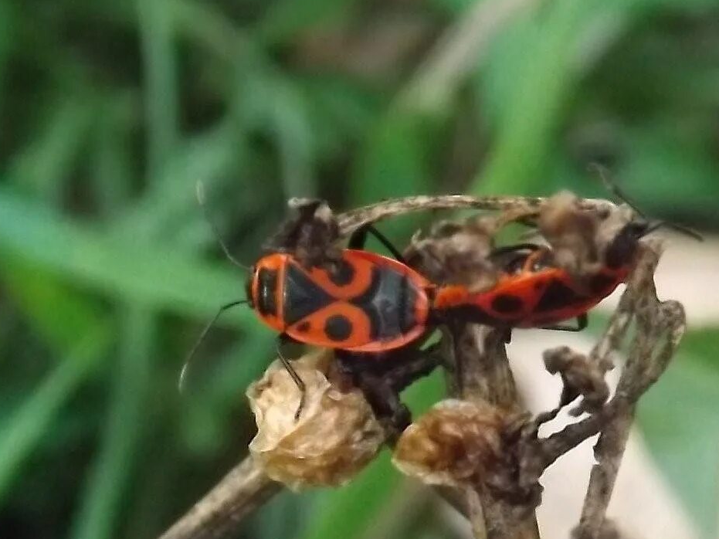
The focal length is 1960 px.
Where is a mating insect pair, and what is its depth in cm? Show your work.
Location: (406, 296)
Opposite edges: (224, 308), (624, 280)
Size in pixels = √((624 − 224)² + (308 − 280)²) = 401 px
Physical size ≈ 2.0 cm
Distance = focal length × physical size ÷ size in pixels = 1960 × 2.0 ÷ 401 = 9.8 cm
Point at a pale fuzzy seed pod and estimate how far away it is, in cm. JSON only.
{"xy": [315, 430], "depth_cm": 9.7}
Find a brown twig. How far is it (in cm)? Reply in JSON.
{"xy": [600, 486], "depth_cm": 9.7}
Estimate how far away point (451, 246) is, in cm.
10.1
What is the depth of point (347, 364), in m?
0.102
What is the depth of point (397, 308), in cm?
10.0
